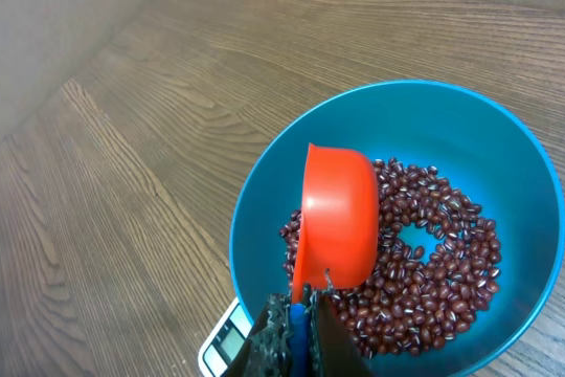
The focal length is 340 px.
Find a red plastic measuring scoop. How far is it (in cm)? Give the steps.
Position in the image: (339, 195)
Edge pixels: (332, 285), (347, 150)
Span in pixels = √((347 − 332)² + (285 − 150)²) = 136 px
Real span ≈ 5.5 cm
Distance = focal length × real span / span in pixels = 340 × 5.5 / 136 = 13.8 cm
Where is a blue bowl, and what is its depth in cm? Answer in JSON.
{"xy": [426, 122], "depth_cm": 21.5}
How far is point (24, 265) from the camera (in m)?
0.454
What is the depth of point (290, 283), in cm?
21.6
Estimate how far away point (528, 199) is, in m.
0.165
